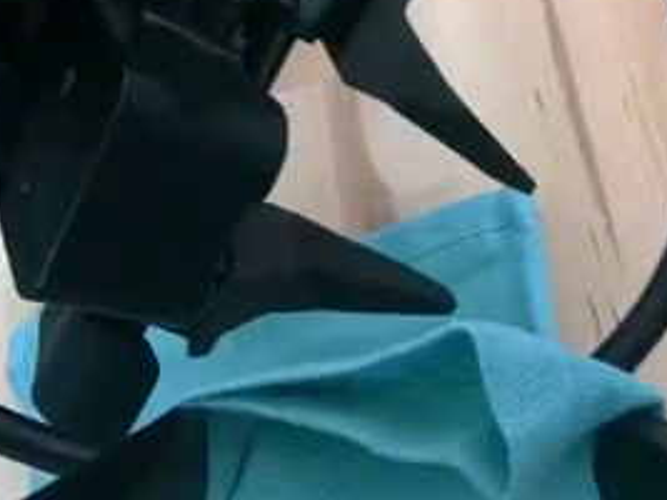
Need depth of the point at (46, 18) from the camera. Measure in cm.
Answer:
16.2
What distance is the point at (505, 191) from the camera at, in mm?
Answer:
295
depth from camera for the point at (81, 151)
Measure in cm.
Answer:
13.8
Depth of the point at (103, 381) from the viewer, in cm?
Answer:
20.3
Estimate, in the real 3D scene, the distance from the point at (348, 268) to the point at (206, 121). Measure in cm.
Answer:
9.5
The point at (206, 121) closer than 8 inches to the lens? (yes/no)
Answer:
Yes.
